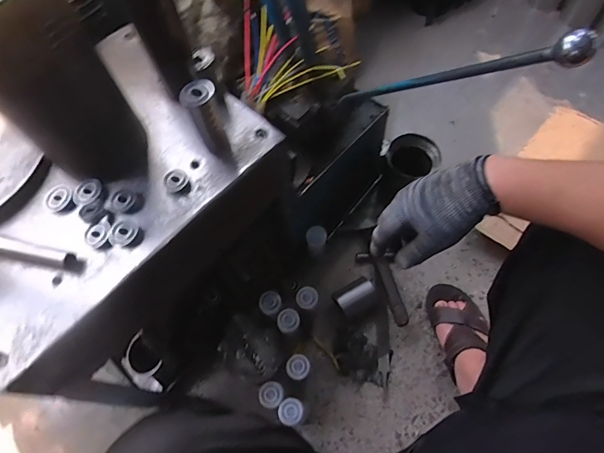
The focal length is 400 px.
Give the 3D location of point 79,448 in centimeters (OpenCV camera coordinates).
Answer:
(-43.8, 43.8, 80.7)

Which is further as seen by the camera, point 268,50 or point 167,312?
point 167,312

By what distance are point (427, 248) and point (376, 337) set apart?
485 millimetres

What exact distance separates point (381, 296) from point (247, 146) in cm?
46.9

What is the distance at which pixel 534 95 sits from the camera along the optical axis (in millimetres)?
1080

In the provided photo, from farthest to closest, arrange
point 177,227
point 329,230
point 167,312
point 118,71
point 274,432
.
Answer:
point 329,230 → point 167,312 → point 118,71 → point 177,227 → point 274,432

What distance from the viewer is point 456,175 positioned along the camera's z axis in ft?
1.35

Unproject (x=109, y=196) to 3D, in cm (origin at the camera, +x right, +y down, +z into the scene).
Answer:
(-25.5, -3.9, 54.0)

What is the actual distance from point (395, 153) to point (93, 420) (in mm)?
827

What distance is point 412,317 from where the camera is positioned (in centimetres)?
88.7

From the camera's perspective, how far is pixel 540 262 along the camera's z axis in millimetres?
504

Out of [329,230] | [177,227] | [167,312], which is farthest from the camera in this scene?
[329,230]

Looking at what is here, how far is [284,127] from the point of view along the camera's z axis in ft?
2.33

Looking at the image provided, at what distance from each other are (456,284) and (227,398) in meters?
0.56

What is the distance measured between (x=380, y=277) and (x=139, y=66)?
2.005ft

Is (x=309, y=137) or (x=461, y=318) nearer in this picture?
(x=309, y=137)

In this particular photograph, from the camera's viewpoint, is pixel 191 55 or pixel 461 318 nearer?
pixel 191 55

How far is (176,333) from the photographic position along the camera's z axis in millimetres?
818

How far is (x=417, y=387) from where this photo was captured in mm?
825

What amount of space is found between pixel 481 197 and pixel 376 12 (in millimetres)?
1188

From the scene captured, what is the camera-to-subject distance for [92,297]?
493 millimetres

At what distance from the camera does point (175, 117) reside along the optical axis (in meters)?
0.60

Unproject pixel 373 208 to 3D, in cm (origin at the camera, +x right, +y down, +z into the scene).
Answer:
(18.5, -4.7, 103.4)
